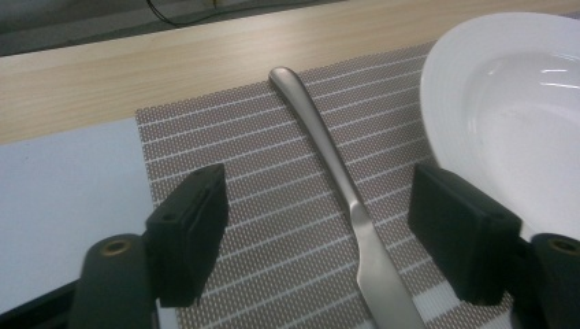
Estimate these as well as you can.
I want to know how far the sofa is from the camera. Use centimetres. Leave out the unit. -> can't see any sofa
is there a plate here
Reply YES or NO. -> YES
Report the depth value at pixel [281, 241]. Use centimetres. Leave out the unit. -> 14.6
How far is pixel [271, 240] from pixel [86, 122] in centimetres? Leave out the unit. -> 14.2
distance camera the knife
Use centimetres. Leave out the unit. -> 16.4
